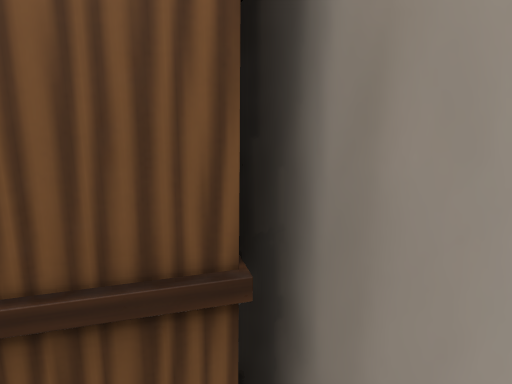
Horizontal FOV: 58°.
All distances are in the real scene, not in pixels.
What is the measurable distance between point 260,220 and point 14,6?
477 mm

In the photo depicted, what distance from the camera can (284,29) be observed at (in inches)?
23.35

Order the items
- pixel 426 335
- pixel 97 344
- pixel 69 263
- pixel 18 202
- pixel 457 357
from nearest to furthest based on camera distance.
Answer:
pixel 457 357 → pixel 426 335 → pixel 18 202 → pixel 69 263 → pixel 97 344

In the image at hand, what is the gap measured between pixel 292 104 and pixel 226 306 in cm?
26.0

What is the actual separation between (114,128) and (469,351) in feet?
1.100

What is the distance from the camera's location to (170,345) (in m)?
0.504

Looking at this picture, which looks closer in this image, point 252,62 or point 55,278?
point 55,278

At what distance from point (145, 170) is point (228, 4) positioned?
0.169 metres

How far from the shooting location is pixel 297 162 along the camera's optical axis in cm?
58.5

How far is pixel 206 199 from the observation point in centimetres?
46.6

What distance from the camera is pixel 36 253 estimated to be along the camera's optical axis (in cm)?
43.2

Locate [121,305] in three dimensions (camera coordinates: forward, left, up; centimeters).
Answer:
(45.1, 13.1, -11.0)

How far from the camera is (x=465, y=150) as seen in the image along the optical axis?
30.4 cm

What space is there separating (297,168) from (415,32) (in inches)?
10.49

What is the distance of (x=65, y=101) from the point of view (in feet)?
1.315

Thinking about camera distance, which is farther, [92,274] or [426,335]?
[92,274]

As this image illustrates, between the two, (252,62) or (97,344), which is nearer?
(97,344)

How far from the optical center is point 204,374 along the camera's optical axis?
529mm

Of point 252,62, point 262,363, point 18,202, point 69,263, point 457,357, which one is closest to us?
point 457,357

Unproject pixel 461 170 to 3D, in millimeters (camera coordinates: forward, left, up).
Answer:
(309, -137, 14)

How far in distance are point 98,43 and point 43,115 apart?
78 mm

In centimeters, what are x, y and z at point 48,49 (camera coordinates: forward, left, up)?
(38.5, 17.2, 11.8)

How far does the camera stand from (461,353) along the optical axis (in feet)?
1.057
